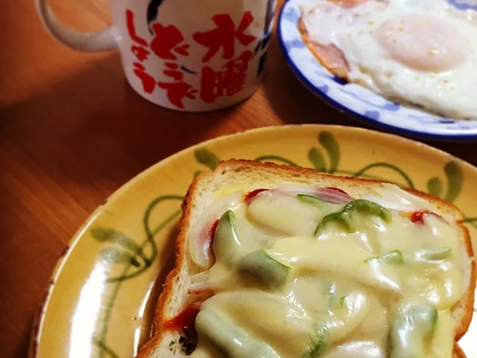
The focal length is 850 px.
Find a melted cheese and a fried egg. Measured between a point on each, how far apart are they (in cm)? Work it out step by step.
Melted cheese: pixel (337, 320), depth: about 29.6 cm
Fried egg: pixel (424, 53), depth: about 45.0 cm
Difference in the image plane: about 13.1 cm
Depth difference = 45.0 - 29.6 = 15.4 cm
Distance = sqrt(difference in the image plane^2 + depth difference^2) = sqrt(13.1^2 + 15.4^2) = 20.2 cm
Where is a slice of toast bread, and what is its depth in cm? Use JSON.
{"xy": [267, 180], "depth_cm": 35.6}
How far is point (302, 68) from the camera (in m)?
0.41
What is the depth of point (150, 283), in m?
0.33
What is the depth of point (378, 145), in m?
0.37
